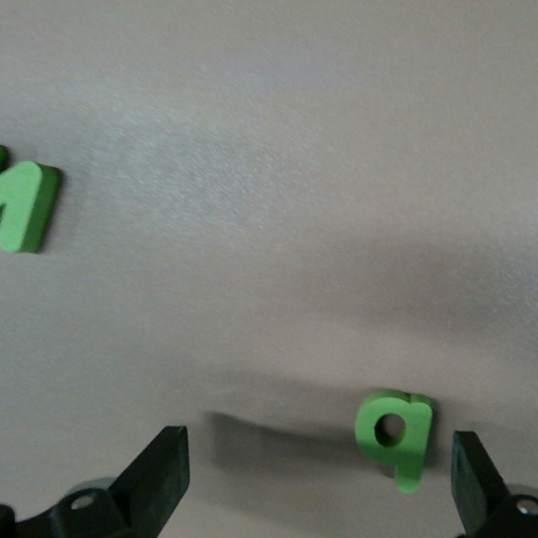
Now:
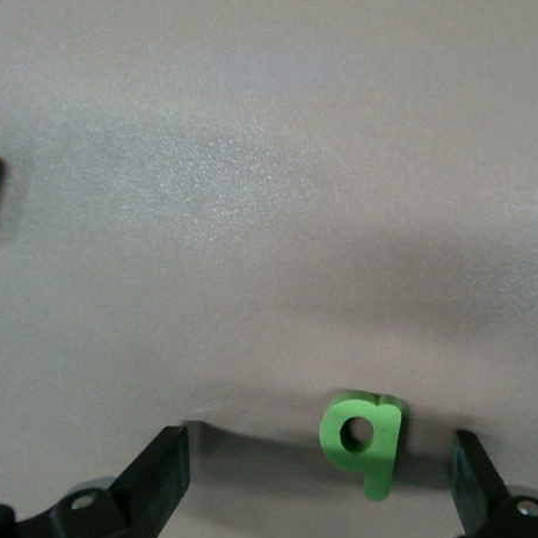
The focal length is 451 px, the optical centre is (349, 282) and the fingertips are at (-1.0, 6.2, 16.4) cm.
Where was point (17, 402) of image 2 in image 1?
[70, 397]
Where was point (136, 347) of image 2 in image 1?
[183, 346]
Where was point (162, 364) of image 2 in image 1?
[207, 363]
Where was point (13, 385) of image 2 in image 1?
[66, 381]
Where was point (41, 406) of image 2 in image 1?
[91, 400]
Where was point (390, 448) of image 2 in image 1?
[421, 442]
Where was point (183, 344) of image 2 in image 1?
[227, 345]
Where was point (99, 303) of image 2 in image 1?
[149, 305]
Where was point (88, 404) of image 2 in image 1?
[136, 399]
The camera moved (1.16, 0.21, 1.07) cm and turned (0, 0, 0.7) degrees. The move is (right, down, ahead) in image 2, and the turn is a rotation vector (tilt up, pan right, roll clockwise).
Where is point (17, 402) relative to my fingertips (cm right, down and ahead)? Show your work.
Same point in image 1: (70, 397)
Lens distortion: small
Corrected for the turn = (70, 397) rotated by (0, 0, -0.7) degrees = (71, 400)
Shift in x = 71 - 17 = 54 px
Pixels from centre = 71 - 349 = -278 px
Depth = (focal length * move right - pixels from centre * move ahead) / shift = (451 * 1.16 - (-278) * 1.07) / 54 = (523.16 - (-297.46)) / 54 = 820.62 / 54 = 15.2 cm
Right of the camera = (x - centre x) * depth / focal length = (17 - 349) * 15.2 / 451 = -11.2 cm
Down from the camera = (y - centre y) * depth / focal length = (402 - 282) * 15.2 / 451 = 4.0 cm
Offset = (right, down, depth) - fingertips = (-11.2, 4.0, 15.2) - (-1.0, 6.2, 16.4) = (-10.2, -2.2, -1.2) cm
Between the fingers? no
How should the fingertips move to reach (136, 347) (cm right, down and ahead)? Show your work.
Same point in image 1: (183, 346)
Lens distortion: small
Corrected for the turn = (183, 346) rotated by (0, 0, -0.7) degrees = (184, 348)
Shift in x = 184 - 136 = 48 px
Pixels from centre = 184 - 349 = -165 px
Depth = (focal length * move right - pixels from centre * move ahead) / shift = (451 * 1.16 - (-165) * 1.07) / 48 = (523.16 - (-176.55)) / 48 = 699.71 / 48 = 14.6 cm
Right of the camera = (x - centre x) * depth / focal length = (136 - 349) * 14.6 / 451 = -6.9 cm
Down from the camera = (y - centre y) * depth / focal length = (347 - 282) * 14.6 / 451 = 2.1 cm
Offset = (right, down, depth) - fingertips = (-6.9, 2.1, 14.6) - (-1.0, 6.2, 16.4) = (-5.9, -4.1, -1.8) cm
Between the fingers? no
